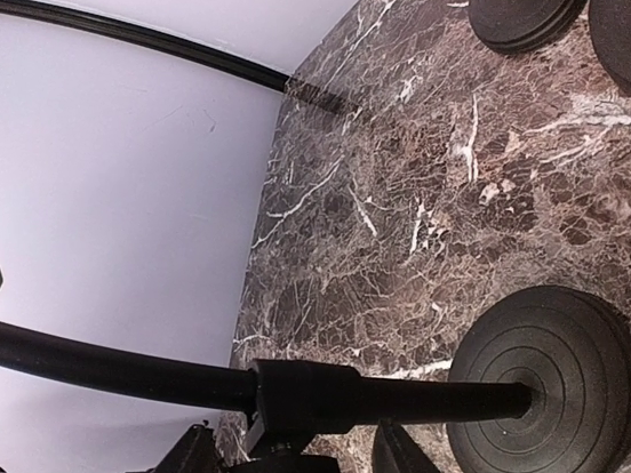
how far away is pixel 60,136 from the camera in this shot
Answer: Approximately 58.3 centimetres.
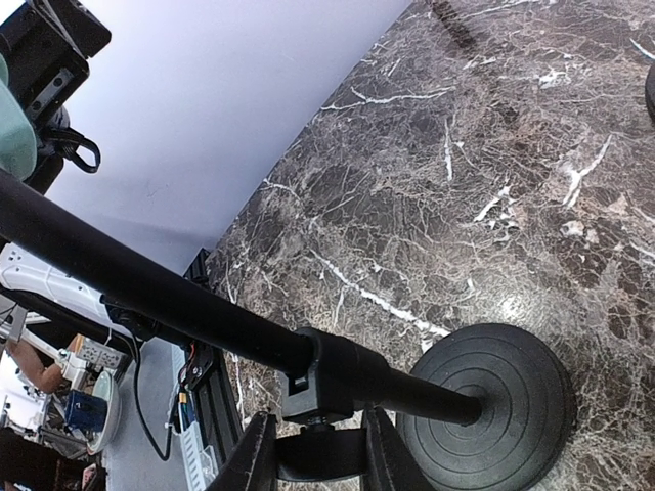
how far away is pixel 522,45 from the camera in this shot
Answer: Approximately 28.8 centimetres.
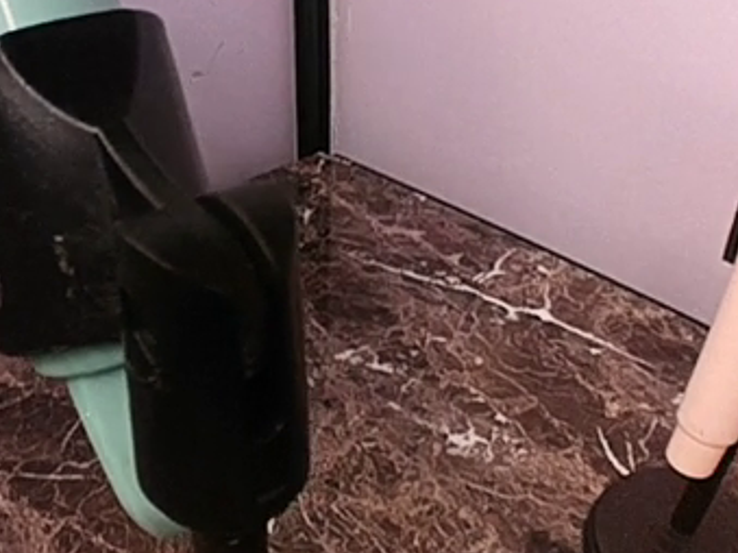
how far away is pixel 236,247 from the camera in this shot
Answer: Approximately 8.4 centimetres.
